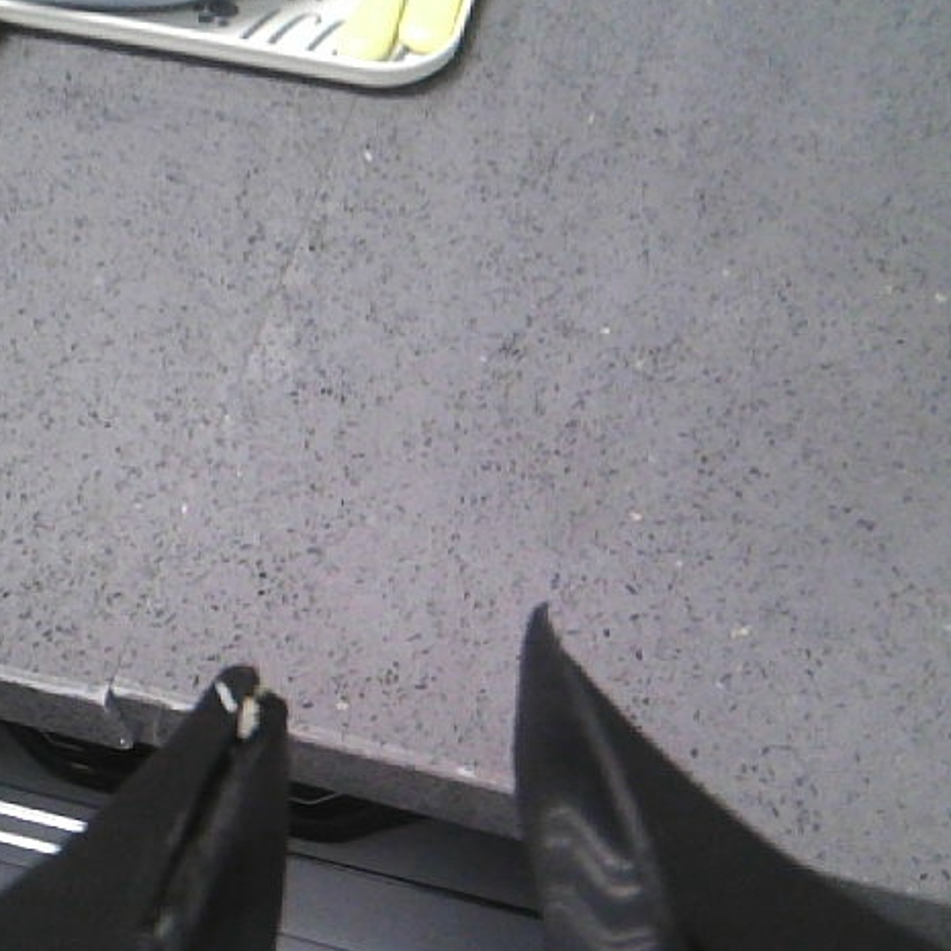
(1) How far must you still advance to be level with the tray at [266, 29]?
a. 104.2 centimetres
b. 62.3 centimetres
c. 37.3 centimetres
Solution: c
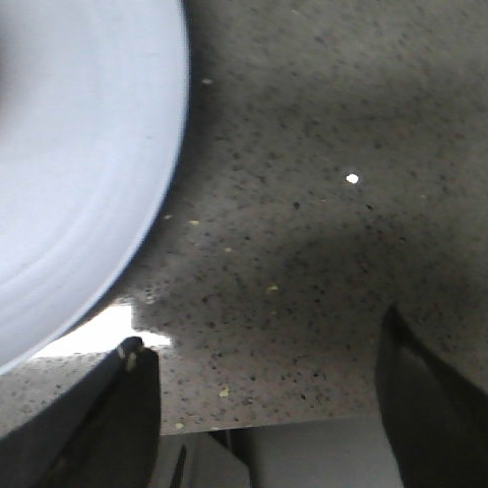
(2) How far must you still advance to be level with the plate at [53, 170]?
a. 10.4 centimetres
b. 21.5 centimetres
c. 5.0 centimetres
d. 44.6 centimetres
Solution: a
